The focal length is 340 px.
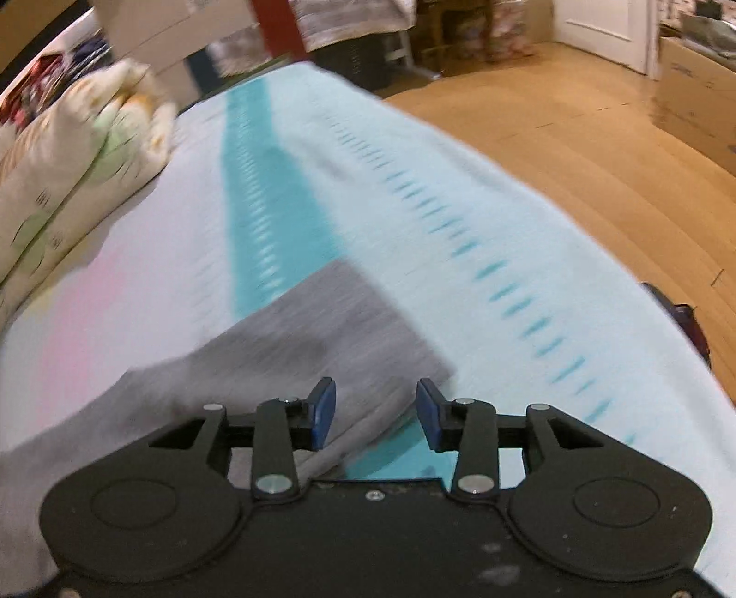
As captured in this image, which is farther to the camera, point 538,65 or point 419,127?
point 538,65

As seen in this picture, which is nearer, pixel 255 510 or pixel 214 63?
pixel 255 510

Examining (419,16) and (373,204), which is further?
(419,16)

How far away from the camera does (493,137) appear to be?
1.019 meters

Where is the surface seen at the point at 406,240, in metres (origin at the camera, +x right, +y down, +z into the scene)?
(0.034, -0.052, 0.301)

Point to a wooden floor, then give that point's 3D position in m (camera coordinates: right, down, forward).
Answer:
(575, 152), at (0.670, -0.485, 0.905)

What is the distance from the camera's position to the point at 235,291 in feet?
1.027

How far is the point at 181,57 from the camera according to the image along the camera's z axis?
2.358 ft

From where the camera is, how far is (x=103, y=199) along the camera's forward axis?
501 millimetres

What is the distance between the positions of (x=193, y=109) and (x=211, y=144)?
1.212 feet

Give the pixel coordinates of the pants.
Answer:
(331, 332)

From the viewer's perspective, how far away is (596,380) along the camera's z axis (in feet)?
0.622

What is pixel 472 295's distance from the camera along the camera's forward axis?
25.3cm

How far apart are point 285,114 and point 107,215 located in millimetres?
419

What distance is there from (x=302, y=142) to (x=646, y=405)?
51.8 cm

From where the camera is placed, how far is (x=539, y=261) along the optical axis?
0.257 metres

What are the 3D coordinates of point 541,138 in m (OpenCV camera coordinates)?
(0.586, -0.551, 0.975)

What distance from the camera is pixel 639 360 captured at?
0.187m

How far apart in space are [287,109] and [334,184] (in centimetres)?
34.4
